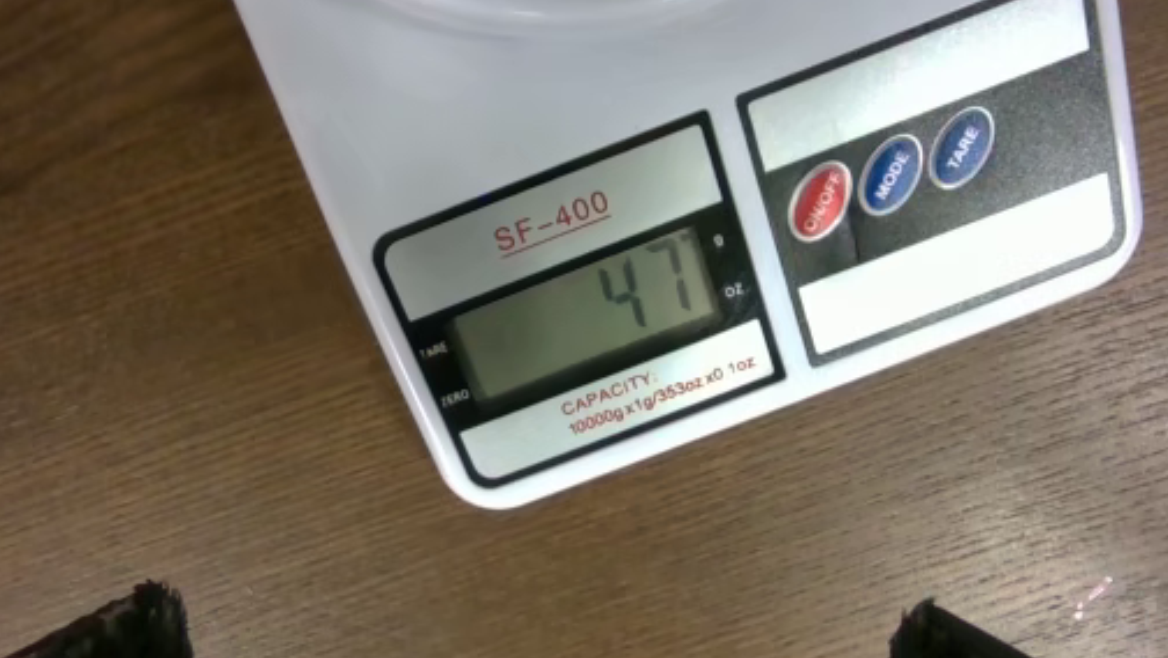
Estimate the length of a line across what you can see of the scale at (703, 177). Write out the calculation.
Real size ≈ 16.2 cm
Opposite edges: (332, 232), (1139, 232)
Apparent size = 1139 - 332 = 807 px
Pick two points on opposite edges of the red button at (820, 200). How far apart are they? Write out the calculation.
Real size ≈ 1.6 cm
Opposite edges: (804, 241), (835, 164)
Apparent size = √((835 - 804)² + (241 - 164)²) = 83 px
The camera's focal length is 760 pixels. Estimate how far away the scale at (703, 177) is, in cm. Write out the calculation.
Distance from the camera = focal length · real size / apparent size = 760 · 16.2 / 807 = 15.3 cm
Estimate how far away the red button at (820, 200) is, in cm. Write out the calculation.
Distance from the camera = focal length · real size / apparent size = 760 · 1.6 / 83 = 14.7 cm
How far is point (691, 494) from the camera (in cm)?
17.6
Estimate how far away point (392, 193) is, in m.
0.142
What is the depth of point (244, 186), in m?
0.163
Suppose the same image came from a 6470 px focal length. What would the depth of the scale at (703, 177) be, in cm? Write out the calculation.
Distance from the camera = focal length · real size / apparent size = 6470 · 16.2 / 807 = 129.9 cm
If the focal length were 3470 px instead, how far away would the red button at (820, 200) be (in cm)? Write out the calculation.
Distance from the camera = focal length · real size / apparent size = 3470 · 1.6 / 83 = 66.9 cm
